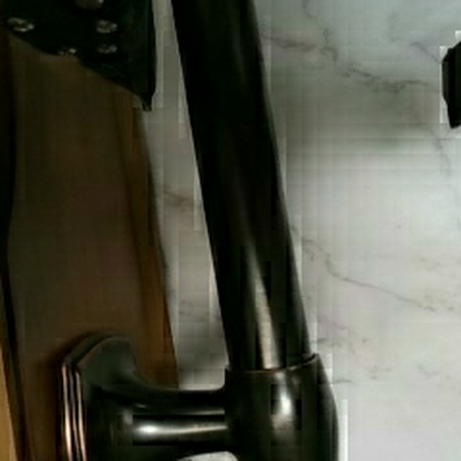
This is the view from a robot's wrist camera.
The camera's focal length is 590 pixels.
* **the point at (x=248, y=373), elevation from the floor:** 84 mm.
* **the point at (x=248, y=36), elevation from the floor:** 80 mm.
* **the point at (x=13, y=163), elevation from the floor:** 110 mm.
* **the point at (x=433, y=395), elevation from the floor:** 0 mm.
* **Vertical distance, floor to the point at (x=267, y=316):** 83 mm.
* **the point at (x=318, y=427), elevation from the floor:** 81 mm.
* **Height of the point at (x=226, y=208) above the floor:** 82 mm.
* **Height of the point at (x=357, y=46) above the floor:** 0 mm.
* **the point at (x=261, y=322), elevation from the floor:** 83 mm.
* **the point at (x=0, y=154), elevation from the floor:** 116 mm.
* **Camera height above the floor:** 233 mm.
